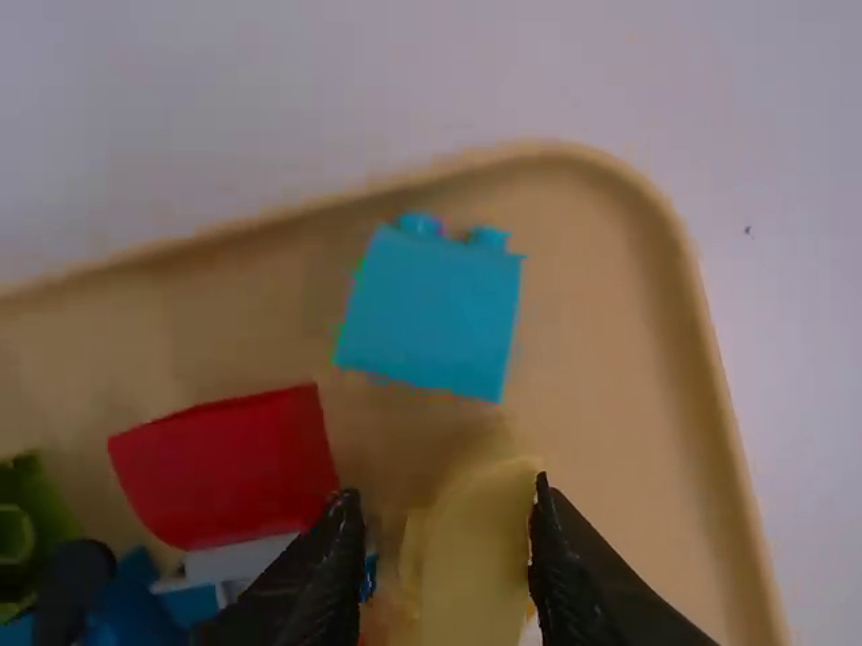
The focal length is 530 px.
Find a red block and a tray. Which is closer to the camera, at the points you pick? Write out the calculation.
Red block: pixel (225, 471), depth ≈ 10.4 cm
Tray: pixel (115, 343), depth ≈ 12.9 cm
Comparison: 10.4 < 12.9
Answer: red block
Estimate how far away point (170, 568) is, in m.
0.128
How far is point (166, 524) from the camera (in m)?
0.106
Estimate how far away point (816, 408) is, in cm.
12.8
